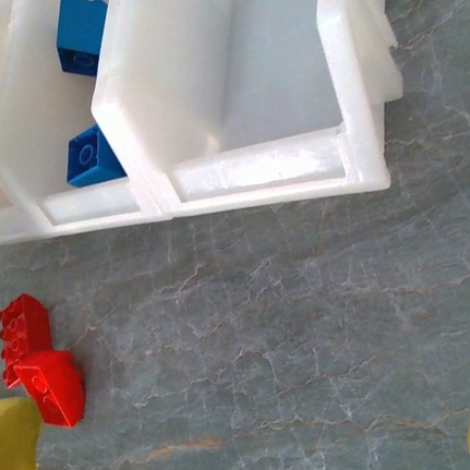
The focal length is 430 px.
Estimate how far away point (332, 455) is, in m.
0.185
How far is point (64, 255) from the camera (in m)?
0.337
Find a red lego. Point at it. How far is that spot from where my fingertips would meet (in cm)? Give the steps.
Where the fingertips would meet: pixel (255, 418), depth ~ 9.3 cm
Red lego: pixel (47, 373), depth ~ 26.7 cm
Ahead = object depth - fingertip depth = 26.7 - 9.3 = 17.4 cm
Right of the fingertips ~ -13.1 cm
Down from the fingertips ~ 3.8 cm
Straight-line distance = sqrt(ahead**2 + right**2 + down**2) = sqrt(17.4**2 + (-13.1)**2 + 3.8**2) = 22.1 cm
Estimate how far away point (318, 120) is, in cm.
22.3
